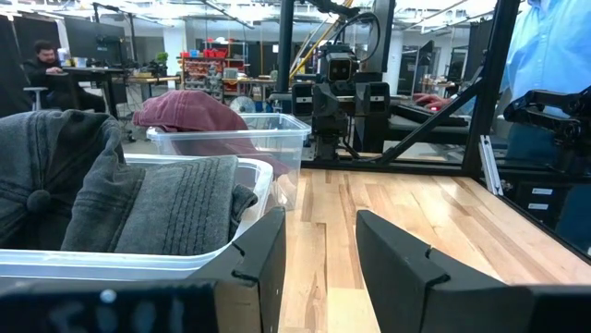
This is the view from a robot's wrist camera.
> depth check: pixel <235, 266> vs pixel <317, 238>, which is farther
Pixel <317, 238>.
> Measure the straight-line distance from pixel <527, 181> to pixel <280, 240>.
0.985 m.
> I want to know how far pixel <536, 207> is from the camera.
0.857 m.
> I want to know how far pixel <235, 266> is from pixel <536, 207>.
1.064 m.
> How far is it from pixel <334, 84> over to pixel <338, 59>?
0.047 m.
